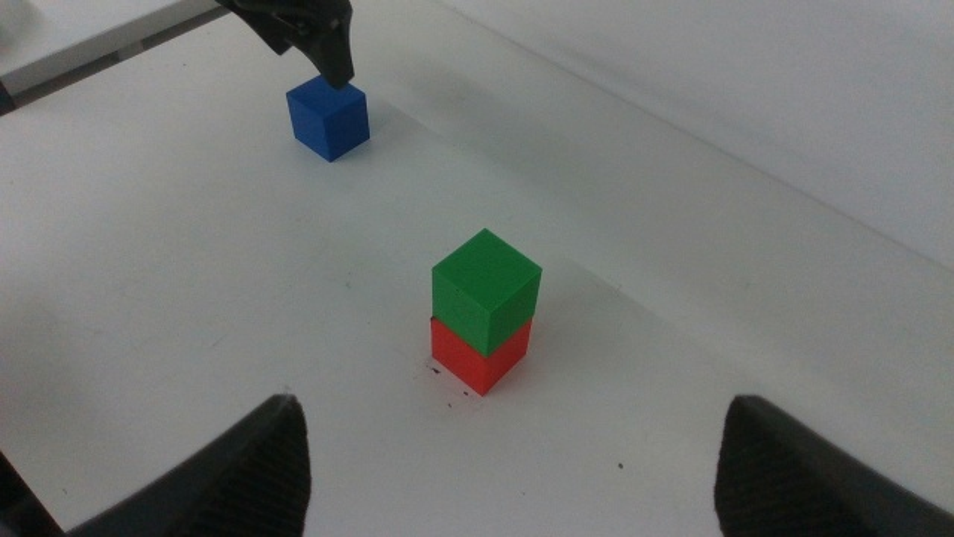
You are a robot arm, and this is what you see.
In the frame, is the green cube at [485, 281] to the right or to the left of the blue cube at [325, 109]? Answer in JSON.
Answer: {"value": "right"}
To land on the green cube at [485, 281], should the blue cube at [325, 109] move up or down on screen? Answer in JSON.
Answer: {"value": "down"}
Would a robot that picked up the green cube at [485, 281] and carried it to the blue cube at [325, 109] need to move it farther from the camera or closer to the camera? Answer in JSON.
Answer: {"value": "farther"}
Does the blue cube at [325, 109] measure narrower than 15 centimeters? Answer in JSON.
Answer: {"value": true}
